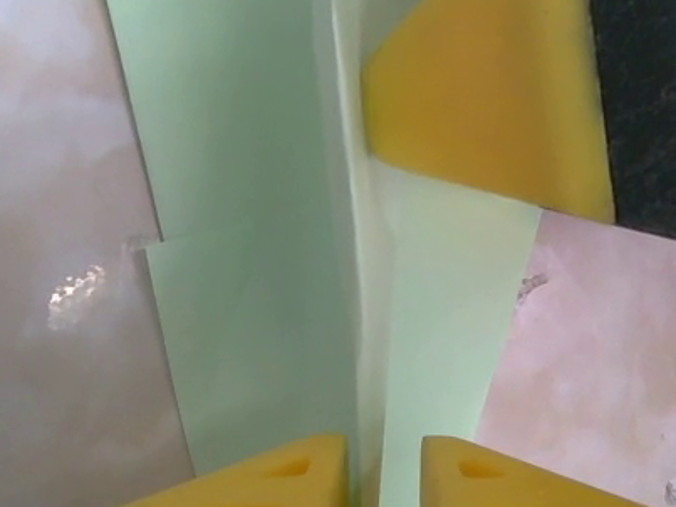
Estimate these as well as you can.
Operator: Depth to the paper near <242, 69>, please.
Robot: 11.6 centimetres
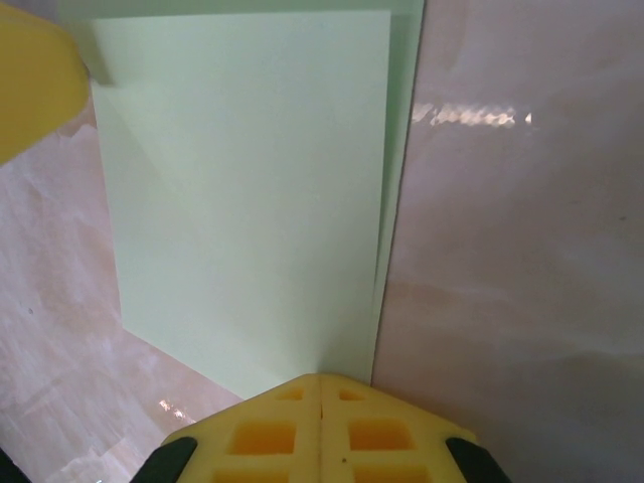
Operator: Depth to the spot at pixel <612, 322>, please.
Robot: 5.6 centimetres
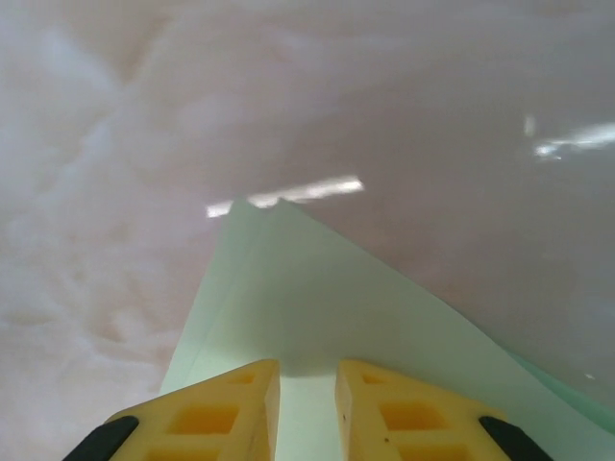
Operator: Depth to the paper near <317, 298>, please.
Robot: 8.7 centimetres
